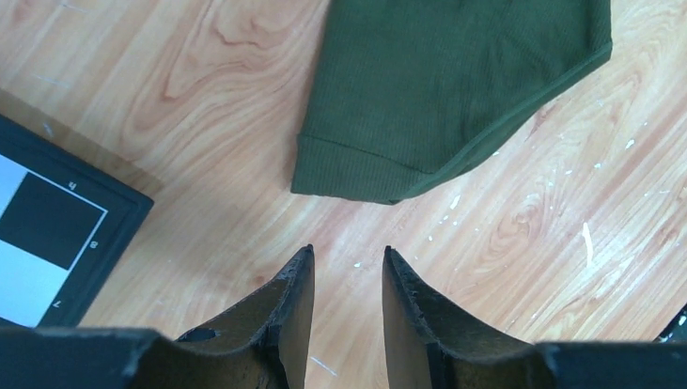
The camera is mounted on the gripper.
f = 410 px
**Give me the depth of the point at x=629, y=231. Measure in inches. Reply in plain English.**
It's about 10.9 inches away.

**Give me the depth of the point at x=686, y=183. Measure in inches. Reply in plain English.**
It's about 10.9 inches away.

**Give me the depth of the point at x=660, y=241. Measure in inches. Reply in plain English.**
It's about 11.1 inches away.

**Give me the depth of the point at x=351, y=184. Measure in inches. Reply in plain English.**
It's about 8.7 inches away.

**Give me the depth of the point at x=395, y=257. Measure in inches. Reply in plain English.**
It's about 5.2 inches away.

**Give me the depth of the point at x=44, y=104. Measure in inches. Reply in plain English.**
It's about 7.7 inches away.

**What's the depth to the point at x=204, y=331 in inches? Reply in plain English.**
Somewhere near 3.0 inches.

